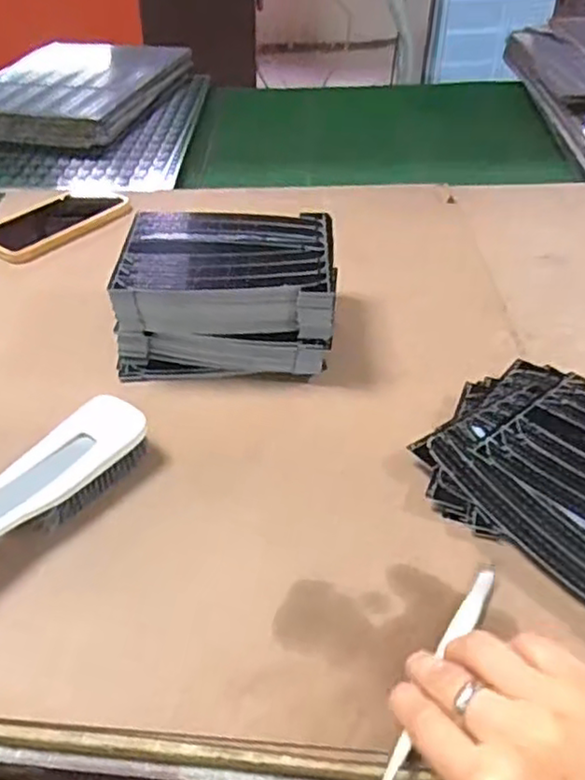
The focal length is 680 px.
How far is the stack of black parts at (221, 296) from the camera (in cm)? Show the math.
Edges: (108, 296), (335, 296)
Actual size ≈ 18.3 cm
Size in pixels = 335 − 108 = 227 px
Distance = focal length × actual size / size in pixels = 680 × 18.3 / 227 = 54.8 cm
